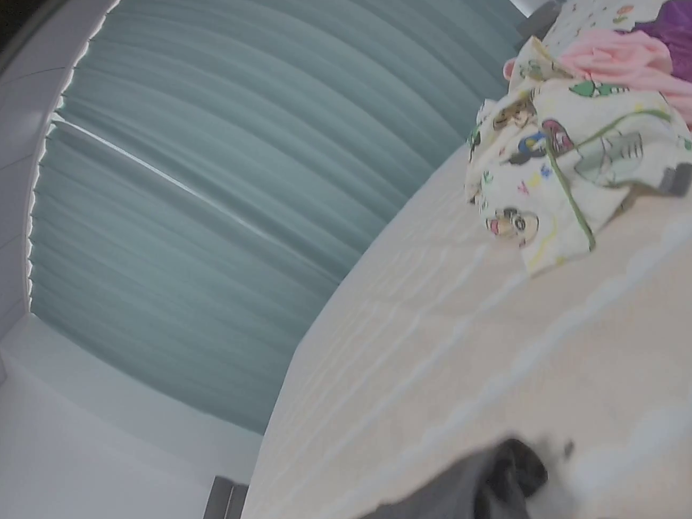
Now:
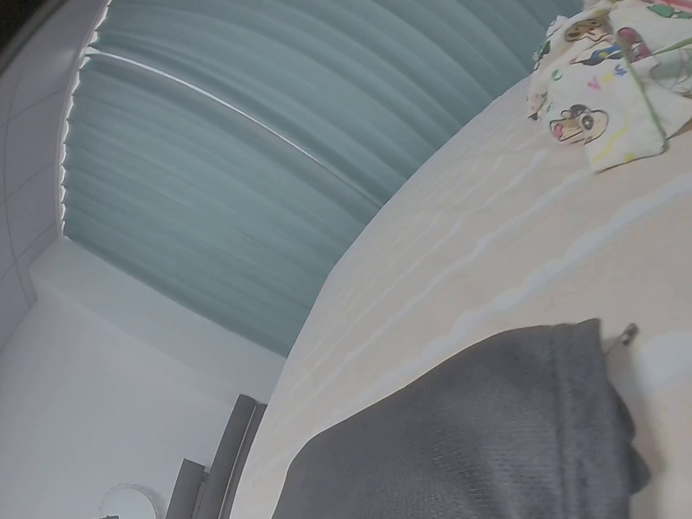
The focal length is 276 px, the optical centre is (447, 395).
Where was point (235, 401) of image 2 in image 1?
[211, 484]
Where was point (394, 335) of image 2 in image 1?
[371, 436]
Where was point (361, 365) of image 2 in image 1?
[343, 464]
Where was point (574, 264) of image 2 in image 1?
[519, 379]
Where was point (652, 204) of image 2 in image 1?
[581, 313]
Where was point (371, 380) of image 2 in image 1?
[356, 481]
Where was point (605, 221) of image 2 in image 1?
[542, 333]
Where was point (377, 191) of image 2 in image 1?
[334, 268]
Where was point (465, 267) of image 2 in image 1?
[427, 372]
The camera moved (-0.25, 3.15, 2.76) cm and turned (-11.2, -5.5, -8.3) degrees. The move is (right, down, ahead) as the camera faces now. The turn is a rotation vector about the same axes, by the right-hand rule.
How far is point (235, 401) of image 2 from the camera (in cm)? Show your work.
Same point in image 1: (211, 484)
Lens distortion: too large to triangulate
Depth ~ 194.4 cm
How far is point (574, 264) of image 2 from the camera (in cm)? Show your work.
Same point in image 1: (519, 379)
Lens distortion: too large to triangulate
Depth ~ 11.9 cm
